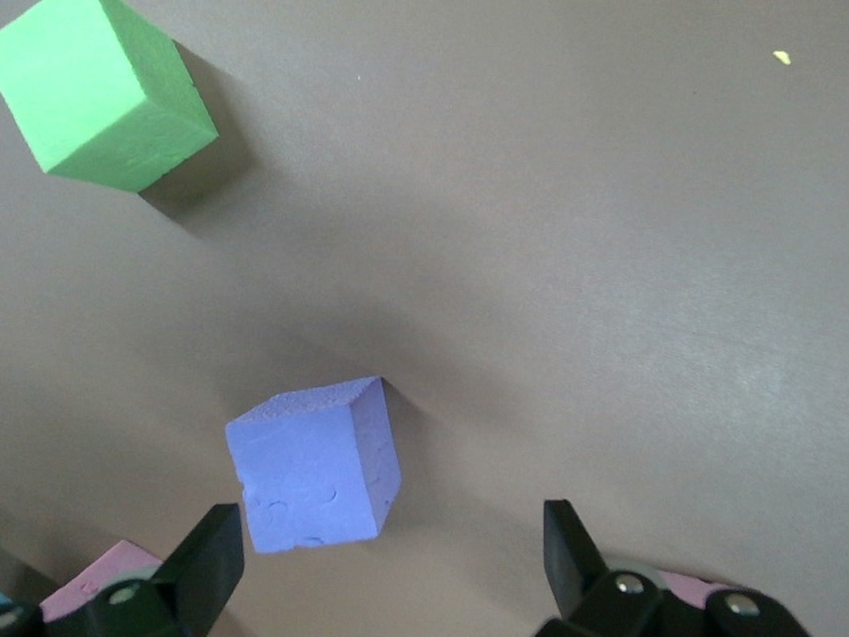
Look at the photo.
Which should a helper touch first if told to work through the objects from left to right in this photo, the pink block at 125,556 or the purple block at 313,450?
the pink block
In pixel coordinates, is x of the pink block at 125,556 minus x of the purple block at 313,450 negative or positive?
negative
